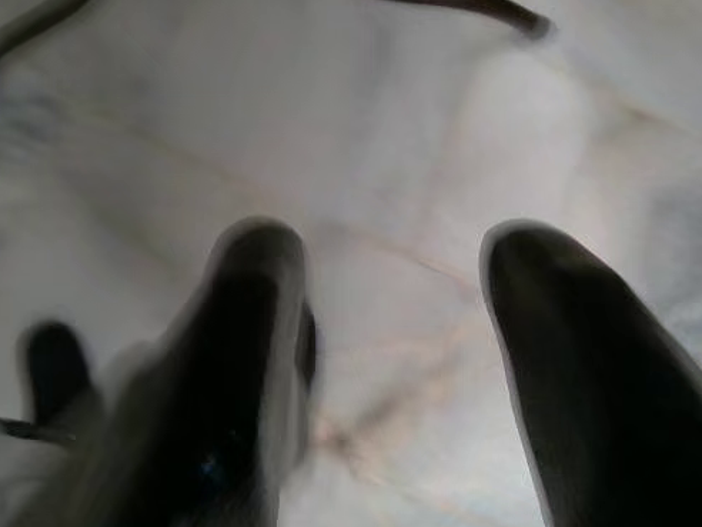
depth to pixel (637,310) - 7.2 cm
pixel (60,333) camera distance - 64.5 cm
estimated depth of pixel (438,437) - 63.7 cm
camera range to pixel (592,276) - 7.8 cm
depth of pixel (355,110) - 62.8 cm
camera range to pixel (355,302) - 63.5 cm
